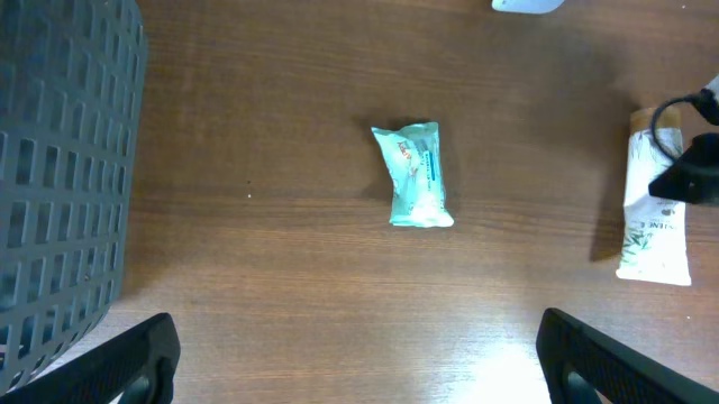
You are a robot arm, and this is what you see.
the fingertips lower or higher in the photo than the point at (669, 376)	higher
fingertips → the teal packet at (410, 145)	32 cm
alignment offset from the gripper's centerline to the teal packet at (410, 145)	right 5 cm, down 5 cm
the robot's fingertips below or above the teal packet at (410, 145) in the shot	below
